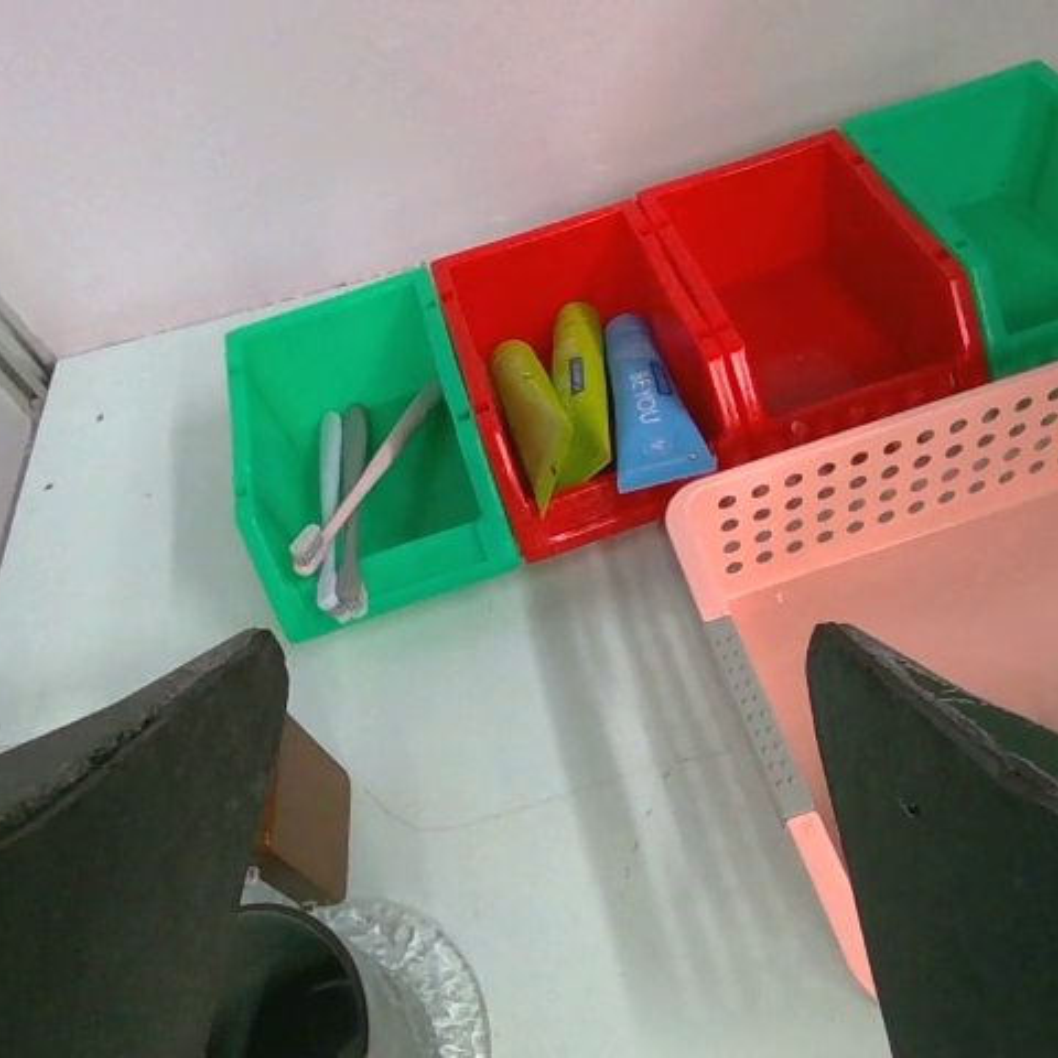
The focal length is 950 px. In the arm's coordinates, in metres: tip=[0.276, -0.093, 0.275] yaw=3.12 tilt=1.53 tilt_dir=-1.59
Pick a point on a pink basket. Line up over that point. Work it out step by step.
Pink basket: pixel (935, 441)
Spot straight below the gripper: (694, 1009)
Offset right in the image ≈ 0.131 m
Offset up in the image ≈ 0.204 m
Image right, in the arm's axes = (cos(yaw), sin(yaw)) = (cos(3.12), sin(3.12)) = (-1.000, 0.022)
Image up, in the arm's axes = (-sin(yaw), cos(yaw)) = (-0.022, -1.000)
Move = offset right * image right + offset up * image up = 0.131 * (-1.000, 0.022) + 0.204 * (-0.022, -1.000) = (-0.135, -0.201) m
New position = tip + move = (0.276, -0.093) + (-0.135, -0.201) = (0.141, -0.294) m
Length of the move = sqrt((-0.135)^2 + (-0.201)^2) = 0.242 m
Lined up before moving (within 0.02 m)? 0.242 >= 0.02, so no
